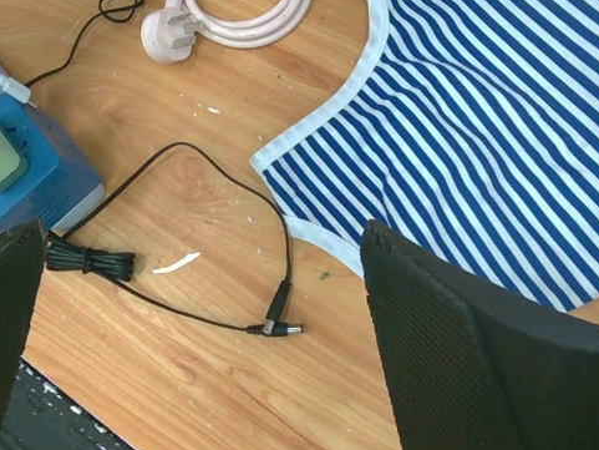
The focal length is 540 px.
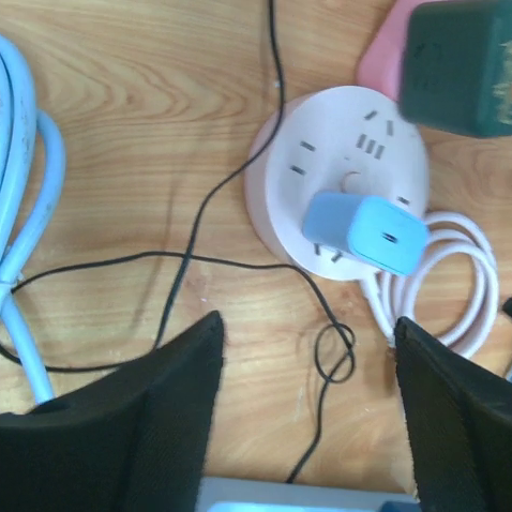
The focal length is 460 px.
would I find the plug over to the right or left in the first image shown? left
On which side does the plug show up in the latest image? right
